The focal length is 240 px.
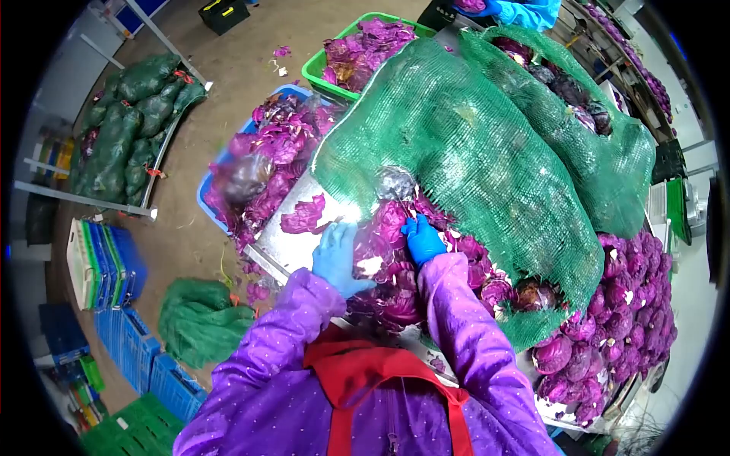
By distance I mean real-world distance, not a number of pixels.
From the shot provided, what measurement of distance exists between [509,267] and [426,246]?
0.838 feet

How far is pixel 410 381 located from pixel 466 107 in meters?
0.51

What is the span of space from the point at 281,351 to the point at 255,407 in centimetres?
13.1

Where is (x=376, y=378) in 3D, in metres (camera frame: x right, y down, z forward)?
(0.010, 0.162, 0.219)

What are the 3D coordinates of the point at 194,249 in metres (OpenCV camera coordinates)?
(-1.107, 0.124, 1.199)

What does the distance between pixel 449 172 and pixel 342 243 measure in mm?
253

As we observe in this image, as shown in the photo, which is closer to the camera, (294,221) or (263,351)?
(263,351)

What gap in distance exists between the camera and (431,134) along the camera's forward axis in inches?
17.85

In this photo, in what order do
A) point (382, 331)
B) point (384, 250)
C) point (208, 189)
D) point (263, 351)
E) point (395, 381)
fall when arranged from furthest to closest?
point (208, 189) > point (382, 331) > point (384, 250) > point (263, 351) > point (395, 381)

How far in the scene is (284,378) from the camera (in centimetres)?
24.6

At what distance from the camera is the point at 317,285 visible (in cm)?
34.6

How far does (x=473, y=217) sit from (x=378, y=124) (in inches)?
11.02

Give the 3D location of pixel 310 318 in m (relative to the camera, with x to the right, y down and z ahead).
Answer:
(-0.086, 0.132, 0.328)

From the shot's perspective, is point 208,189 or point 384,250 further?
point 208,189

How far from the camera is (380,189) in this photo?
51.7 centimetres

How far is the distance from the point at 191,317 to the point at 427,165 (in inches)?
51.20

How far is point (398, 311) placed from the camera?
49.5 centimetres

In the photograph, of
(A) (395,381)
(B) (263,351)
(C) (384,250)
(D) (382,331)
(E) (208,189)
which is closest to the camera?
(A) (395,381)

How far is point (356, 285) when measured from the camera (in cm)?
39.3

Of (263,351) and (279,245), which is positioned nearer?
(263,351)

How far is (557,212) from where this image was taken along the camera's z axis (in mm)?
364

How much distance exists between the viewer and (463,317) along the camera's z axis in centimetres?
32.4

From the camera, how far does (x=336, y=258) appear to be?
38.2cm
